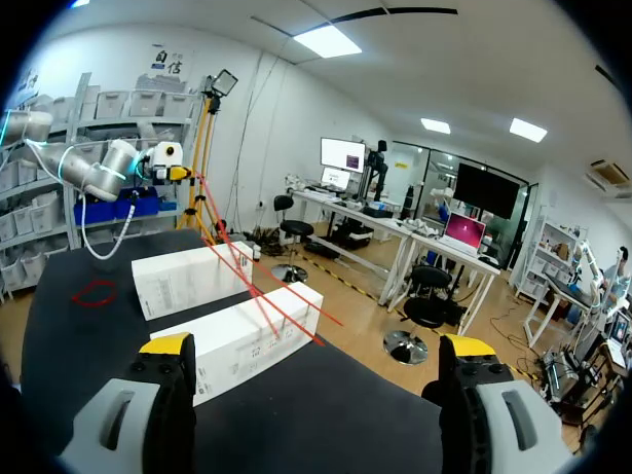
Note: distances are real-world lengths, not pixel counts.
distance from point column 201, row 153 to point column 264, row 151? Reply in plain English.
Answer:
From point column 201, row 153 to point column 264, row 151 it is 927 mm.
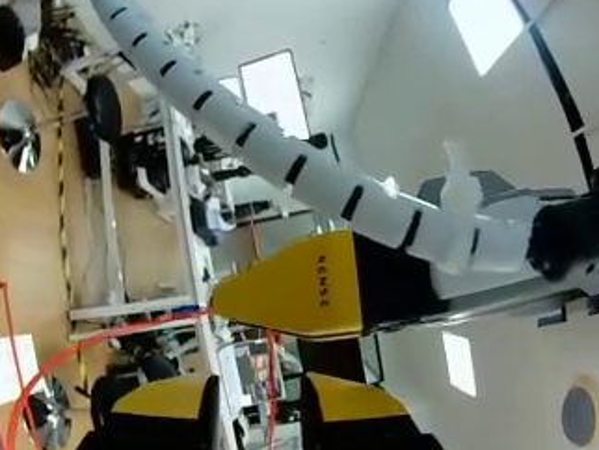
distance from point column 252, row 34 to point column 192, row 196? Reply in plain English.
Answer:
From point column 252, row 34 to point column 192, row 196 it is 2004 mm.
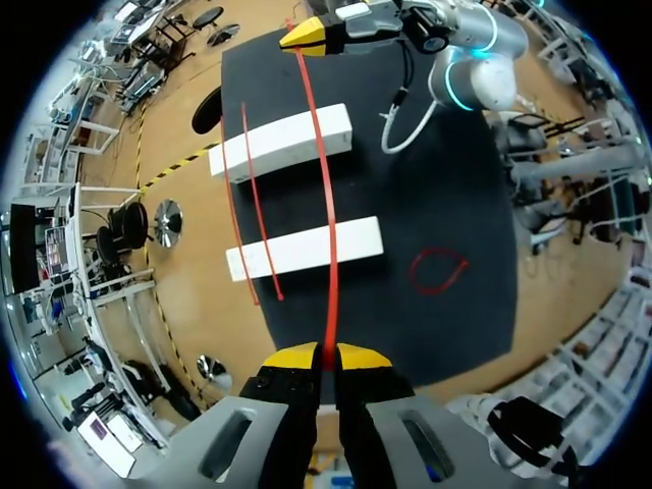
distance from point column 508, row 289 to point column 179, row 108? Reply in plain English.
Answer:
From point column 508, row 289 to point column 179, row 108 it is 2385 mm.
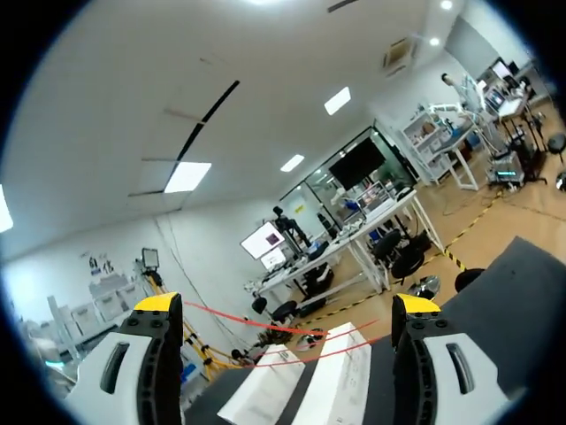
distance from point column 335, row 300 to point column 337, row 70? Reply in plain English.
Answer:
From point column 335, row 300 to point column 337, row 70 it is 3380 mm.
